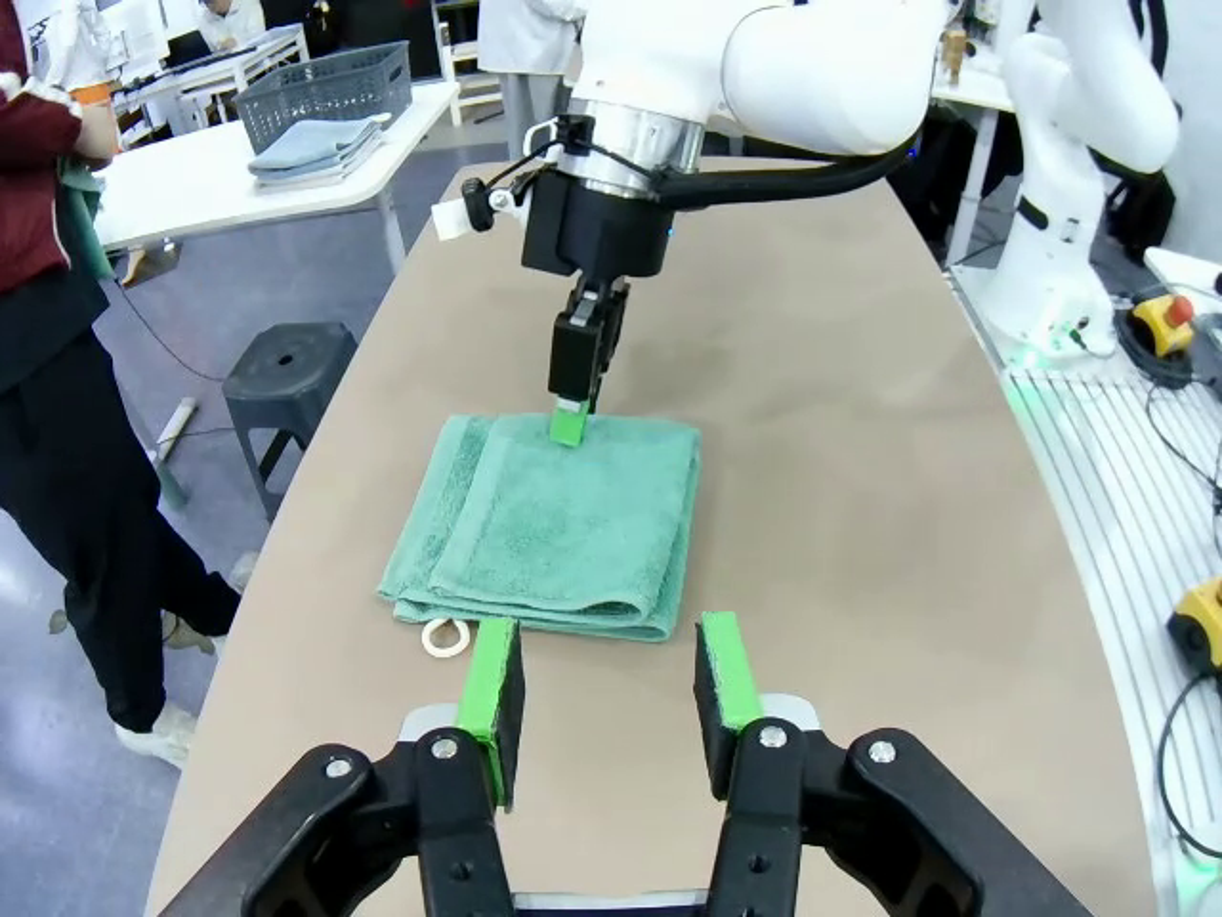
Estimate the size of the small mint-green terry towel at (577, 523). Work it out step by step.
True span ≈ 19.6 cm
Endpoints: (412, 511), (688, 532)
Span in pixels = √((688 - 412)² + (532 - 511)²) = 277 px
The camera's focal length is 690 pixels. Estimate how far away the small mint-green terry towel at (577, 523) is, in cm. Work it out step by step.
Distance from the camera = focal length × true span / span in pixels = 690 × 19.6 / 277 = 48.8 cm
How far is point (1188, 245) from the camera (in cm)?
222.6
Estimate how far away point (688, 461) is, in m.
0.496
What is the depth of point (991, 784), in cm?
32.9
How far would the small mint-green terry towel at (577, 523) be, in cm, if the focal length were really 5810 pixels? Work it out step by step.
Distance from the camera = focal length × true span / span in pixels = 5810 × 19.6 / 277 = 411.1 cm
